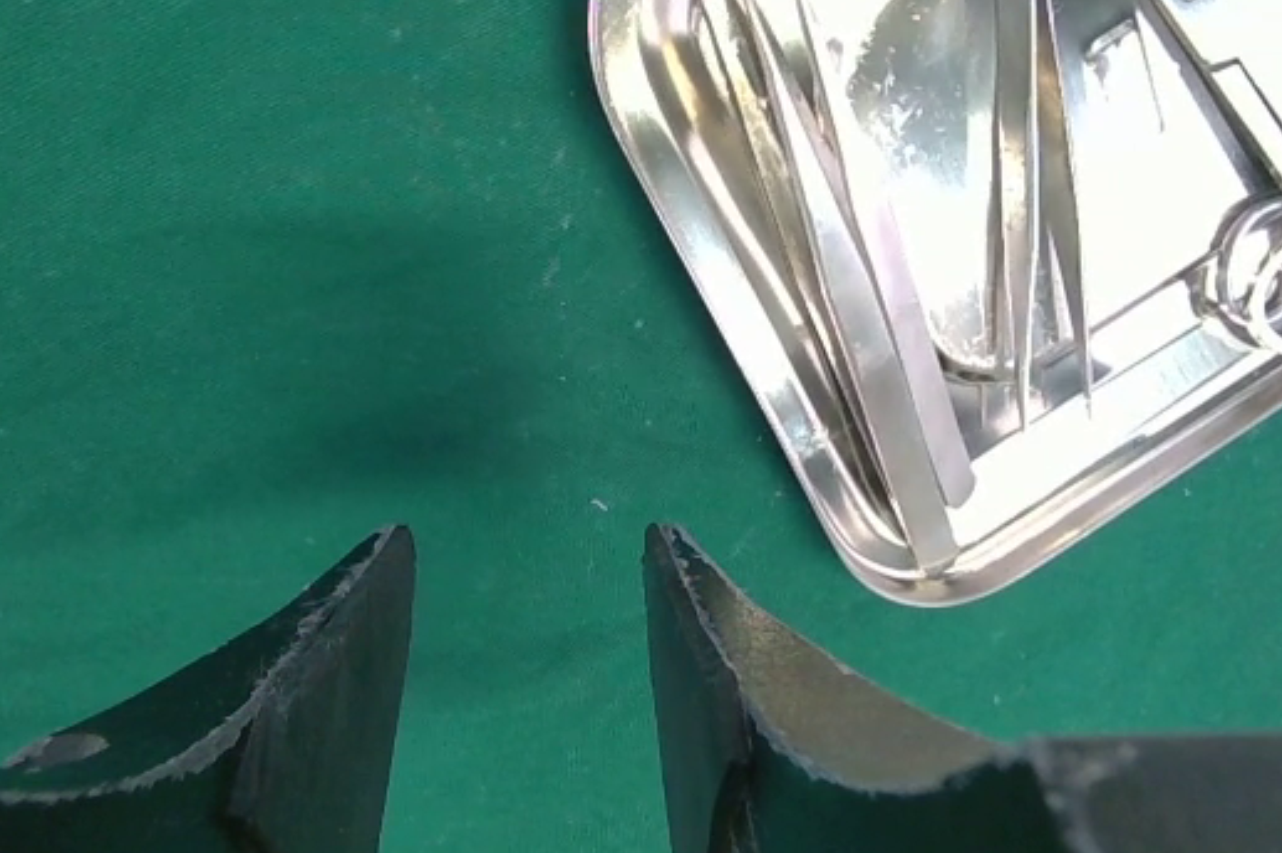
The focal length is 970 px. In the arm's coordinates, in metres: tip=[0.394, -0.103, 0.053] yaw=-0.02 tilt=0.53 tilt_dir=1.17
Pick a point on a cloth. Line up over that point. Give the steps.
Cloth: at (216, 234)
Going straight down, the gripper lands at: (498, 445)
Offset right in the image ≈ -0.045 m
Offset up in the image ≈ 0.041 m
Image right, in the arm's axes = (cos(yaw), sin(yaw)) = (cos(-0.02), sin(-0.02)) = (1.000, -0.020)
Image up, in the arm's axes = (-sin(yaw), cos(yaw)) = (0.020, 1.000)
Move = offset right * image right + offset up * image up = -0.045 * (1.000, -0.020) + 0.041 * (0.020, 1.000) = (-0.044, 0.042) m
Goal = tip + move = (0.394, -0.103) + (-0.044, 0.042) = (0.350, -0.061) m
Distance to move = sqrt((-0.044)^2 + 0.042^2) = 0.061 m
Already lined up (within 0.02 m)? 0.061 >= 0.02, so no
